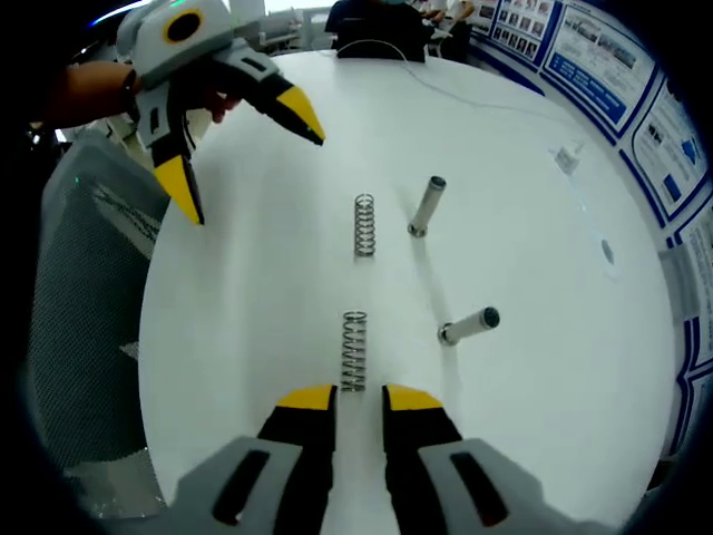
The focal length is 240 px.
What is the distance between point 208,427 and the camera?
0.119 metres

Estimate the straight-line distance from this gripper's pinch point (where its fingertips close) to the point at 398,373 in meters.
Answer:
0.030

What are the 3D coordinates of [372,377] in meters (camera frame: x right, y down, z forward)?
(0.008, 0.068, 0.145)

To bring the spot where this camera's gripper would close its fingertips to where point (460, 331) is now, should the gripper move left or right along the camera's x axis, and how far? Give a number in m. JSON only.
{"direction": "right", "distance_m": 0.056}

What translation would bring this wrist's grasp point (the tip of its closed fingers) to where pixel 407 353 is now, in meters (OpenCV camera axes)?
(0.028, -0.008, 0.026)

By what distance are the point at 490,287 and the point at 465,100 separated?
37.2cm

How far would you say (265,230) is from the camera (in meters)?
0.184

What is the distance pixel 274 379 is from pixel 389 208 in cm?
16.3

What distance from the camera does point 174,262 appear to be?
16.8cm

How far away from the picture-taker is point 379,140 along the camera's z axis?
236 mm

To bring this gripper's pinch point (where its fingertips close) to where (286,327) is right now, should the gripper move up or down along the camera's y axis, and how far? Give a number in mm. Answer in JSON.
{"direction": "up", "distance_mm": 26}

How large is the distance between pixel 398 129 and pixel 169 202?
290mm

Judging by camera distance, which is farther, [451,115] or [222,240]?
[451,115]

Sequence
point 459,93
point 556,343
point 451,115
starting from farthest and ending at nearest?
1. point 459,93
2. point 451,115
3. point 556,343

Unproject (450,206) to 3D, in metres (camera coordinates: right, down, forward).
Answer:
(0.085, -0.064, 0.203)

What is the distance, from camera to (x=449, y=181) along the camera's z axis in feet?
0.712

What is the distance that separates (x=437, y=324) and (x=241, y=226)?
17.9 cm

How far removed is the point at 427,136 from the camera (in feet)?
0.811

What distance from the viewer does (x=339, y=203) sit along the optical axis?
19.7cm

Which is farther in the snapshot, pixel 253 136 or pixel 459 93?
pixel 459 93

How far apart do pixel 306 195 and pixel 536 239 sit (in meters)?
0.238

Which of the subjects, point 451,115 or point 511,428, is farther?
point 451,115

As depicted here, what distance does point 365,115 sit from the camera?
260 millimetres

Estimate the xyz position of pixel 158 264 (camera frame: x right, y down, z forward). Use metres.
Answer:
(-0.198, -0.010, 0.166)

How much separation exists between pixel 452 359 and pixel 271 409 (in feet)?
0.430

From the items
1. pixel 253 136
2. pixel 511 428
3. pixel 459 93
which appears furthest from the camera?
pixel 459 93

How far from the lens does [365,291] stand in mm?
168
